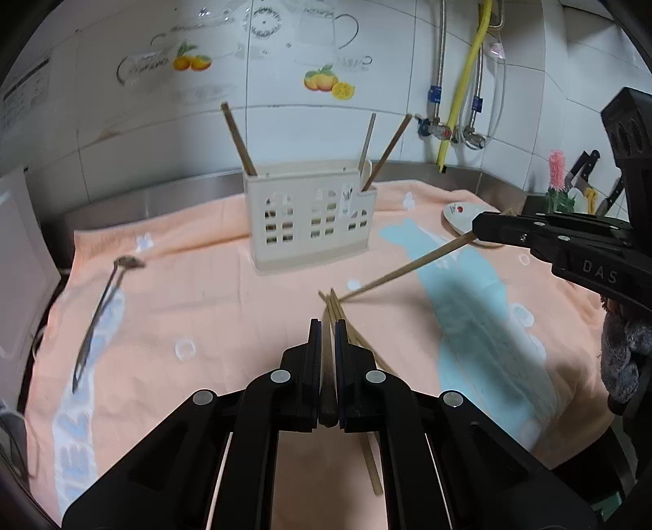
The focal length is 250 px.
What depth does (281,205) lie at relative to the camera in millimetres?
301

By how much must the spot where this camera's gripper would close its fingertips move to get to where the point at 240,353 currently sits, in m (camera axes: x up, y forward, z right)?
(-0.060, 0.112, -0.093)

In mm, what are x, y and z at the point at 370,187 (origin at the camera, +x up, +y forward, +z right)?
(116, 367, 64)

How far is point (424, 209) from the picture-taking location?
55.7 centimetres

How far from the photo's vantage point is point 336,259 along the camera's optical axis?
15.42 inches

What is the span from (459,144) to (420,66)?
24.6 centimetres

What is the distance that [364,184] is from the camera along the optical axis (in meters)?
0.34

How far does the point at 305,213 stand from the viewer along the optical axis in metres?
0.32

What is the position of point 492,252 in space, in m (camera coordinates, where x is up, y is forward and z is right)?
(0.024, 0.444, 0.343)

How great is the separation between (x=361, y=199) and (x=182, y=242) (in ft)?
0.98

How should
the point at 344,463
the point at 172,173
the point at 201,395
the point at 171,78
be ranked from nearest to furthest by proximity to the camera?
the point at 201,395, the point at 344,463, the point at 171,78, the point at 172,173

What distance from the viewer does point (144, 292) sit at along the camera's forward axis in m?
0.29

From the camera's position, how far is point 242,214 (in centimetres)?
40.4

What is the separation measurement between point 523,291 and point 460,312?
0.17m

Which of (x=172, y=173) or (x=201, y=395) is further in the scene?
(x=172, y=173)

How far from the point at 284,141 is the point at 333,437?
0.44 m

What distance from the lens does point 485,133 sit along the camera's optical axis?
0.55 meters

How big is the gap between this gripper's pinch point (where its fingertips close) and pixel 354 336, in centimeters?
15.6

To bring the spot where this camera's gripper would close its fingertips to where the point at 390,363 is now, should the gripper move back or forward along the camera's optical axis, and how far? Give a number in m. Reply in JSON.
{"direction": "forward", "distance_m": 0.117}

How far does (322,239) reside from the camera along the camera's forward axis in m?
0.36

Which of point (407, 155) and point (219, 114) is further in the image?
point (407, 155)

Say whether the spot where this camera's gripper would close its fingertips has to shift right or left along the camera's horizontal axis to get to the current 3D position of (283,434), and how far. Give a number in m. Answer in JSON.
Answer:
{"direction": "left", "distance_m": 0.039}

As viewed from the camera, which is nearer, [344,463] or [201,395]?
[201,395]

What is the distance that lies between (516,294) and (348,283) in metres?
0.30

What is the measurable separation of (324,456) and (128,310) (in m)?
0.30

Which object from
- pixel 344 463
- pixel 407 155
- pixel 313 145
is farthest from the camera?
pixel 407 155

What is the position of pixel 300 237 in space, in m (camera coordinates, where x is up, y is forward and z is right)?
(0.036, 0.341, -0.039)
